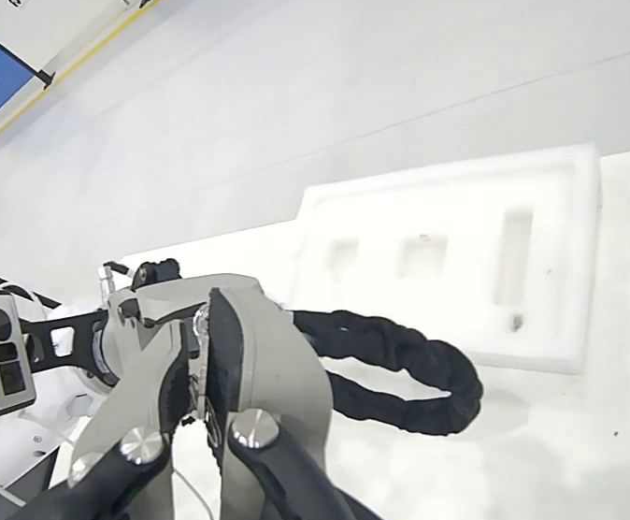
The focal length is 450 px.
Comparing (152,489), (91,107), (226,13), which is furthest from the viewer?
(91,107)

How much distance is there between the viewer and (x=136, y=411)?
90mm

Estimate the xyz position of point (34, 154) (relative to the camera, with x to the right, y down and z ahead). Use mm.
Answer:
(-2475, -958, 3689)

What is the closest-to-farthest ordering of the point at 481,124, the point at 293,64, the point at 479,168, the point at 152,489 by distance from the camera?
the point at 152,489 → the point at 479,168 → the point at 481,124 → the point at 293,64

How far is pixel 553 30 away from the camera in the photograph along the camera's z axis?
4.481 feet

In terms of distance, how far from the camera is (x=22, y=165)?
12.408ft

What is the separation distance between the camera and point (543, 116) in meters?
1.272

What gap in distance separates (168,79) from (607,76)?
2.143 m

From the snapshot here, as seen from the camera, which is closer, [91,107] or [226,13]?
[226,13]

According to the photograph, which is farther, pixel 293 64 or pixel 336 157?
pixel 293 64

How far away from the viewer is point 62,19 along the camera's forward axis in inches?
138.78

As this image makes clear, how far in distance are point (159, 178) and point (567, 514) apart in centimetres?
221.8

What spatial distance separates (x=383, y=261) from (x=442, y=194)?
0.092 m

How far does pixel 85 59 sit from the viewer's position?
378.7 centimetres

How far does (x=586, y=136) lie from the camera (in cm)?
119.0

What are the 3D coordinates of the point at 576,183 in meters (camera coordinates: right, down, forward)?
(0.228, -0.065, 0.454)

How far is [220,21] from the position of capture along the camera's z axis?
2525 mm

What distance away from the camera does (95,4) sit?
134.56 inches

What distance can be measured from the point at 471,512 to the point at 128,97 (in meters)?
3.096

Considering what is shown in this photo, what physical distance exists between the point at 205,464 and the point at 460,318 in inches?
14.27

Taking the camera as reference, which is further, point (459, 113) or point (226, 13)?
point (226, 13)

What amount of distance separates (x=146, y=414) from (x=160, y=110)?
2.723 m

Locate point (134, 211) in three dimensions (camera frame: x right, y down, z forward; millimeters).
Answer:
(-949, -253, 2271)
